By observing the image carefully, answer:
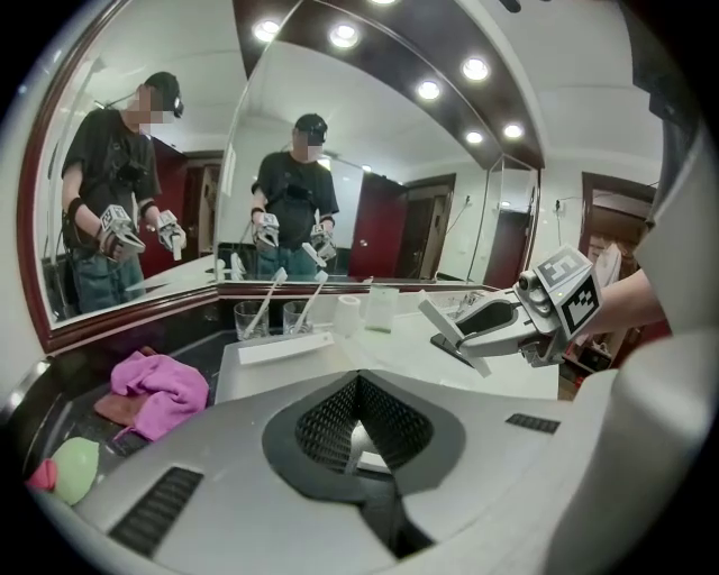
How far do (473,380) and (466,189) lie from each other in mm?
1755

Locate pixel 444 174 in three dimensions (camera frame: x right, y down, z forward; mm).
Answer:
(986, -1220, 1560)

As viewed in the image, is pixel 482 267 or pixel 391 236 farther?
pixel 391 236

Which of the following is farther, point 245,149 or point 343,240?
point 343,240

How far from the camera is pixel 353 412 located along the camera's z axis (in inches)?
3.68

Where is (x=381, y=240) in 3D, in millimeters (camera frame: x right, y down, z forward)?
(339, -568, 2151)

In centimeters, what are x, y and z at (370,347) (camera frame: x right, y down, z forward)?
(4.0, 17.1, 44.0)

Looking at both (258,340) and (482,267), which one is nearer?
(258,340)

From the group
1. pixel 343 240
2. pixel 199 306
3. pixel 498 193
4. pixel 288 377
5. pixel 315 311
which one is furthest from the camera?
pixel 343 240

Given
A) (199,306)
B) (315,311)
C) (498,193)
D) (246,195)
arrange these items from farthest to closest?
(246,195) > (498,193) > (315,311) > (199,306)

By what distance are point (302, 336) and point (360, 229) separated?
71.04 inches

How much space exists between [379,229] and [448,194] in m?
0.913

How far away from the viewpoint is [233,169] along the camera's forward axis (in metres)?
1.027

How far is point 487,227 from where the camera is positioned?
4.095 ft

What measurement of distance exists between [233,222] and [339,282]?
1499mm

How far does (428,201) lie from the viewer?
1863mm

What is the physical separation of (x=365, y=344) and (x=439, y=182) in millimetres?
1993

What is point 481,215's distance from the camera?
1.277 meters

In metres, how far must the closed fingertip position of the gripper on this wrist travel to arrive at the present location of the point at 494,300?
0.223

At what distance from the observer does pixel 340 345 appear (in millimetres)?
431

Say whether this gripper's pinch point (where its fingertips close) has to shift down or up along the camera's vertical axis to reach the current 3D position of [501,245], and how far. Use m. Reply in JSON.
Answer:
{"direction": "up", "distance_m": 0.346}

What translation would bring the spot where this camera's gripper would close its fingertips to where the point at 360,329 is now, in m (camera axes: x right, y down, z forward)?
(0.007, 0.089, 0.412)

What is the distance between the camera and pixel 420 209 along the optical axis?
1.991 m

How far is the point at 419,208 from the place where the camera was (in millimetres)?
1998

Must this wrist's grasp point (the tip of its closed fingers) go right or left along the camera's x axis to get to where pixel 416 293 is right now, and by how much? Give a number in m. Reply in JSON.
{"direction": "right", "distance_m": 0.245}

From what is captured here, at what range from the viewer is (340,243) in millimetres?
2079

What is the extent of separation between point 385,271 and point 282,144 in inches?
76.26
